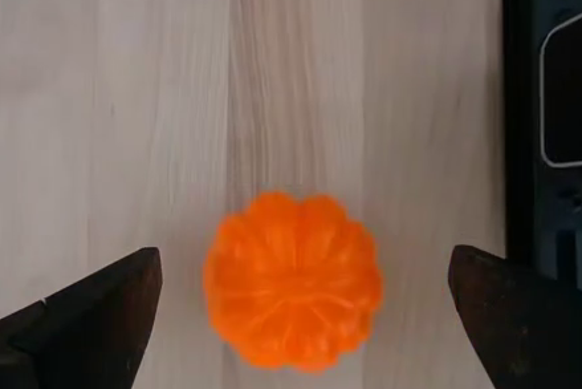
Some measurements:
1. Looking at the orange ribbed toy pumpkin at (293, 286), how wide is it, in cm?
Probably around 4.8 centimetres.
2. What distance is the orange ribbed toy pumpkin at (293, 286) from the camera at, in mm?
The camera is 107 millimetres from the orange ribbed toy pumpkin at (293, 286).
